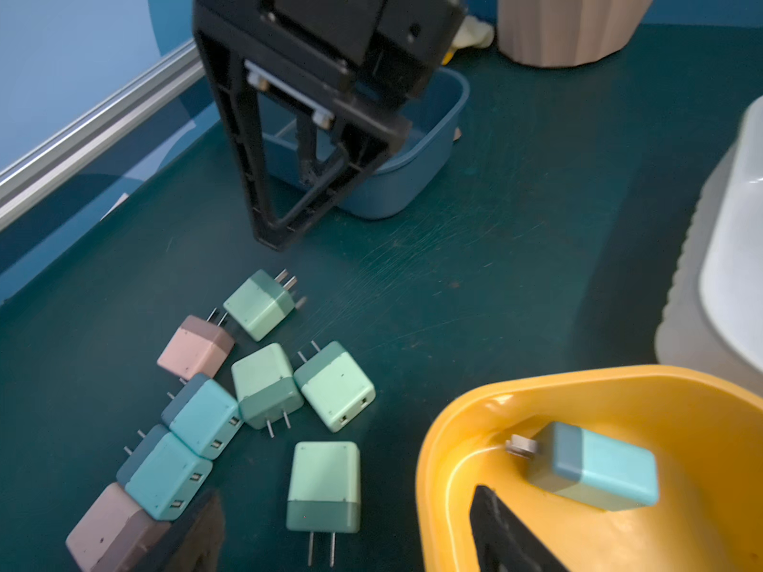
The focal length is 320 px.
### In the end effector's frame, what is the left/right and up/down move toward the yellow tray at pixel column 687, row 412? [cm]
16.3 cm to the right / 2.3 cm down.

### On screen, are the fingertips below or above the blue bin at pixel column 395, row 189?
Below.

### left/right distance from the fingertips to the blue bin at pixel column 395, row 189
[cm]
4.2 cm to the right.

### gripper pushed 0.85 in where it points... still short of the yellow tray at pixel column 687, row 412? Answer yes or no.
Yes.

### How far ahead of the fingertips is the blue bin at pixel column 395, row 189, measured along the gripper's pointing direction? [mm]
230 mm.

